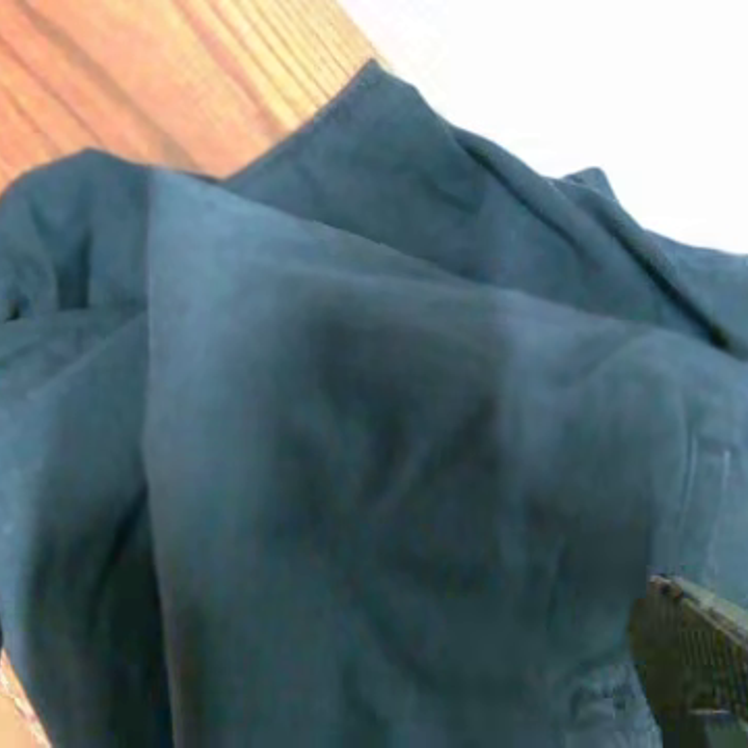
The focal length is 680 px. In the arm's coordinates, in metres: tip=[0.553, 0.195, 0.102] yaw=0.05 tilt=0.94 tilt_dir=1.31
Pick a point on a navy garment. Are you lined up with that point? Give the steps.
Navy garment: at (439, 416)
Spot straight below the gripper: (149, 647)
Offset right in the image ~ 0.094 m
Offset up in the image ~ 0.080 m
Image right, in the arm's axes = (cos(yaw), sin(yaw)) = (cos(0.05), sin(0.05)) = (0.999, 0.050)
Image up, in the arm's axes = (-sin(yaw), cos(yaw)) = (-0.050, 0.999)
Move = offset right * image right + offset up * image up = 0.094 * (0.999, 0.050) + 0.080 * (-0.050, 0.999) = (0.090, 0.085) m
Goal = tip + move = (0.553, 0.195) + (0.090, 0.085) = (0.643, 0.280) m
Distance to move = sqrt(0.090**2 + 0.085**2) = 0.124 m
Lined up (within 0.02 m)? 0.124 >= 0.02, so no
